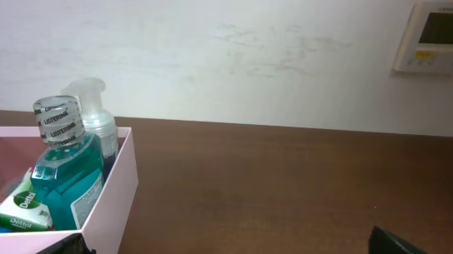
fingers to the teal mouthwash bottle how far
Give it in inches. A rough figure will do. 7
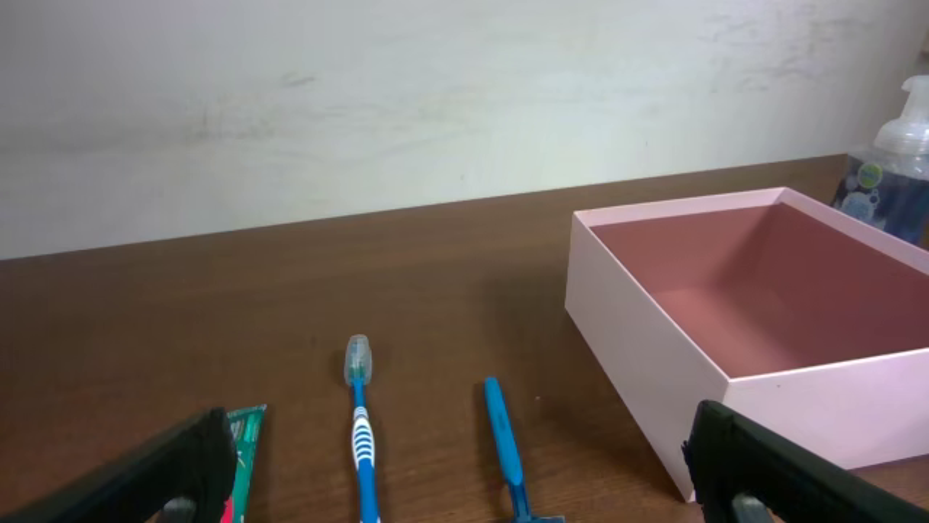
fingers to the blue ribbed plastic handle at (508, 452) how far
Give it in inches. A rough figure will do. 8
